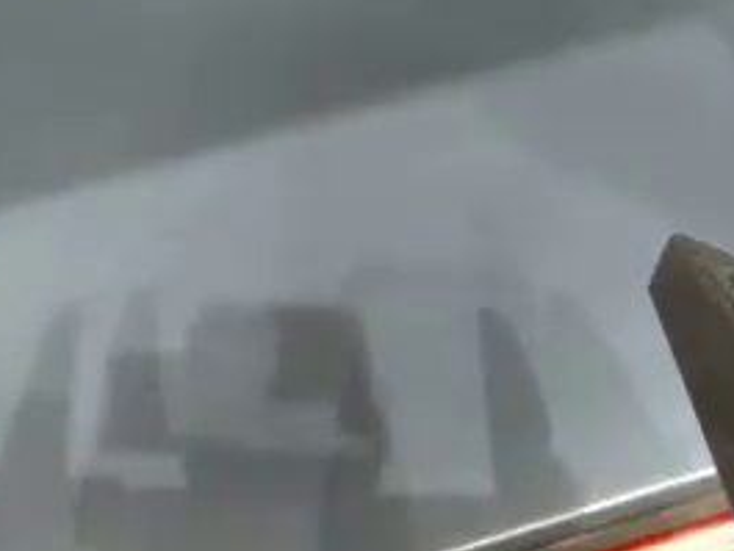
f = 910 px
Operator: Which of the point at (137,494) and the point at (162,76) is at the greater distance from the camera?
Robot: The point at (162,76).
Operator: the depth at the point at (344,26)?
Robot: 27.6 centimeters.
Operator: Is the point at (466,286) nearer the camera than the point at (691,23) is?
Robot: Yes.
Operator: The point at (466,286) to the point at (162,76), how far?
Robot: 10.9 centimeters.
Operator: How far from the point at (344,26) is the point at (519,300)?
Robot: 10.0 centimeters.
